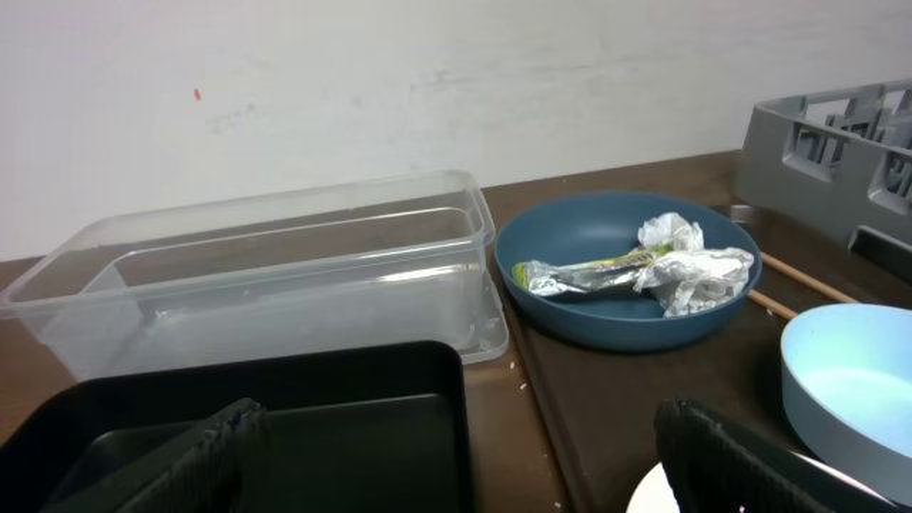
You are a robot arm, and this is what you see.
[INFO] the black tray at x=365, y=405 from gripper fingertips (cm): 24.1
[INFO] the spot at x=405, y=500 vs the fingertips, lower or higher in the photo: lower
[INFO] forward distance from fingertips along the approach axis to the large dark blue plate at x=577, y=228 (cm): 35.6
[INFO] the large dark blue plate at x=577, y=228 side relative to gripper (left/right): right
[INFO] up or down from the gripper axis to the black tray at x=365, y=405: down
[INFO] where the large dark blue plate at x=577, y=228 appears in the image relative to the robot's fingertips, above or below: above
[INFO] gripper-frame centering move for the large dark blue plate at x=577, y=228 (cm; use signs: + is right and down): [11.7, 10.5]
